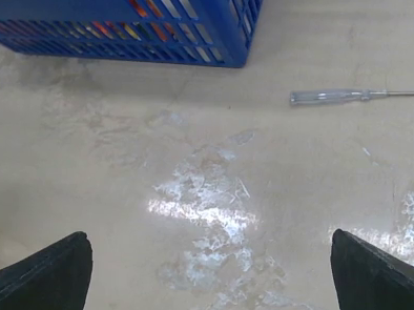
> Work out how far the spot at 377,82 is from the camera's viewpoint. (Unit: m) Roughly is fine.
0.38 m
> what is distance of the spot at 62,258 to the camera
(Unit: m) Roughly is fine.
0.12 m
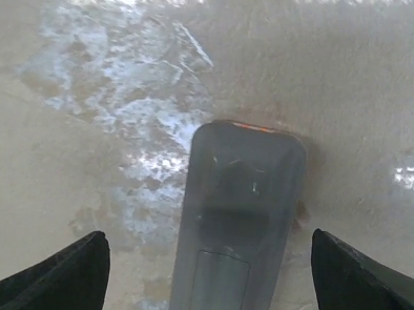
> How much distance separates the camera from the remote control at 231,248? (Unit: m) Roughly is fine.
0.18 m
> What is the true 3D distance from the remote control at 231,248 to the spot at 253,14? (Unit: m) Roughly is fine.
0.10 m
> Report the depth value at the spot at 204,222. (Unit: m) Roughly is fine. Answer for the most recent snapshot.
0.18 m
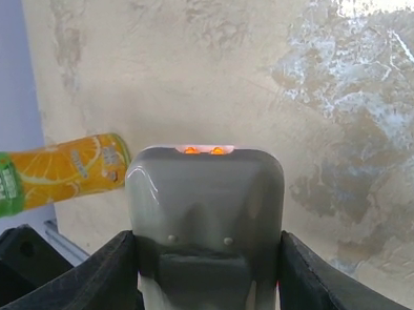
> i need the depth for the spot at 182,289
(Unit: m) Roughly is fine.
0.13 m
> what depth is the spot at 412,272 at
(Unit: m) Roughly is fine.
0.23 m
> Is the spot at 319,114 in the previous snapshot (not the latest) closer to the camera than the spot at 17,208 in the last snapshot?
yes
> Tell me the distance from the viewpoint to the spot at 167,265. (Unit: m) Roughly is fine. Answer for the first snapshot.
0.39 m
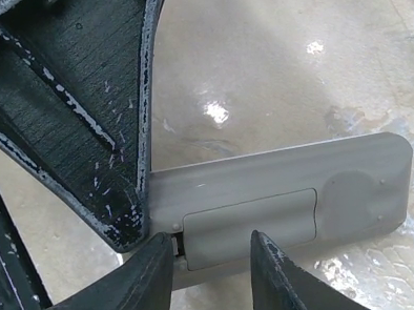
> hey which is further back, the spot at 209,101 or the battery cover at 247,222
the spot at 209,101
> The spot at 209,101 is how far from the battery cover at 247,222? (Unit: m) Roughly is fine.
0.11 m
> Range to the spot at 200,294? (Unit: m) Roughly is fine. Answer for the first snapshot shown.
0.37 m
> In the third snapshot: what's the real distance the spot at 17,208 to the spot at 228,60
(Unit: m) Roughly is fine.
0.24 m
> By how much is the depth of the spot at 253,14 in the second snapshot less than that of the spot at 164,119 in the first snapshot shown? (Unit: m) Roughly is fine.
0.28 m
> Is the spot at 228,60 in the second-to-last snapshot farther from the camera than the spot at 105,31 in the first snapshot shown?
no
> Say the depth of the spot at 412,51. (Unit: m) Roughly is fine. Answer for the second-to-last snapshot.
0.21 m
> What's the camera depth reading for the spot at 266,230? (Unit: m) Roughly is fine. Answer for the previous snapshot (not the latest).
0.12 m
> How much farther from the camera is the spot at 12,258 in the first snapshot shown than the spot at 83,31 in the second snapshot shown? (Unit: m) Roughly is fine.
0.27 m
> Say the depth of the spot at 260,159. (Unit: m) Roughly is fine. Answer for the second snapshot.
0.17 m
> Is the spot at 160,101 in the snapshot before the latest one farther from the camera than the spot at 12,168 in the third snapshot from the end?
yes
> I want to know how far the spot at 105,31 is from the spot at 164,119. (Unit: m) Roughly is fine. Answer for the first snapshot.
0.10 m
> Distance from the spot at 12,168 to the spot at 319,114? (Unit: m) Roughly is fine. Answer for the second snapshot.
0.16 m
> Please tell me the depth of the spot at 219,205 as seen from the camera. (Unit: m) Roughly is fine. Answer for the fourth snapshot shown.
0.15 m
